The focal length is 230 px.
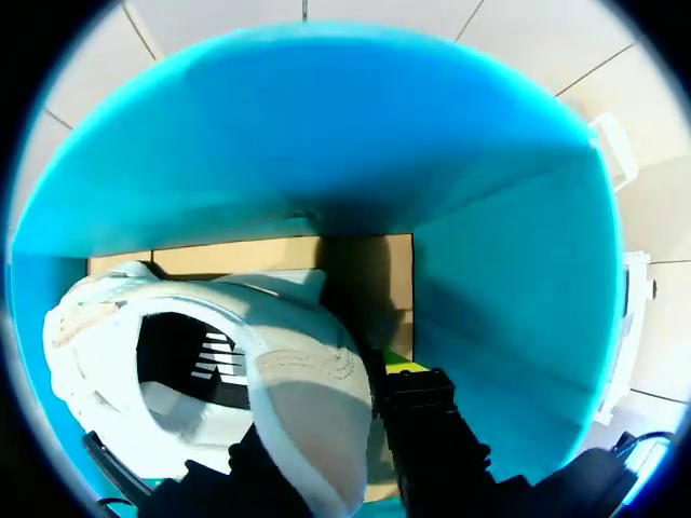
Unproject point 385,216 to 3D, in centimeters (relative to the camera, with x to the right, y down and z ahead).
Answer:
(1.2, -2.3, 10.5)

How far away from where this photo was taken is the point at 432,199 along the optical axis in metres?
0.08

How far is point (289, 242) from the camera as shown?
0.15m

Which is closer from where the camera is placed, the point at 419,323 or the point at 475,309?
the point at 475,309

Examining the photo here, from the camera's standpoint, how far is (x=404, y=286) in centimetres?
15.8

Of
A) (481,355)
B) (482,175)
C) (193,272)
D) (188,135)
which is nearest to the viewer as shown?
(188,135)

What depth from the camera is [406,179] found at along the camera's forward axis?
63mm

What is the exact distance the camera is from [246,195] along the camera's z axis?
6.6cm

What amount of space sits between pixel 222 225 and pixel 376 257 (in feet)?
0.33

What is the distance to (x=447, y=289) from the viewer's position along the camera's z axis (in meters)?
0.11

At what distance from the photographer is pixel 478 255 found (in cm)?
8.4

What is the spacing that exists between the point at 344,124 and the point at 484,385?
104 mm

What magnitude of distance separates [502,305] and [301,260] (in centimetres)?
12.1

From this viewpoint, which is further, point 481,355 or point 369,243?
point 369,243

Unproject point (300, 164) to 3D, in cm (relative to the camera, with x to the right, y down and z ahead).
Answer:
(-1.5, -2.5, 5.1)

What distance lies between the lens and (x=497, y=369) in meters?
0.07

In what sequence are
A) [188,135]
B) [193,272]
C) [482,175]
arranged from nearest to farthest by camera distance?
[188,135] → [482,175] → [193,272]

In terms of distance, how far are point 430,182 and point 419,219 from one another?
5.2 centimetres

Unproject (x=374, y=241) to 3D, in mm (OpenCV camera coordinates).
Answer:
(9, -17, 155)

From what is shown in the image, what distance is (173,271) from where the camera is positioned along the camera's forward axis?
133 millimetres

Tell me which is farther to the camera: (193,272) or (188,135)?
(193,272)

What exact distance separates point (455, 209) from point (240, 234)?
11.9 centimetres
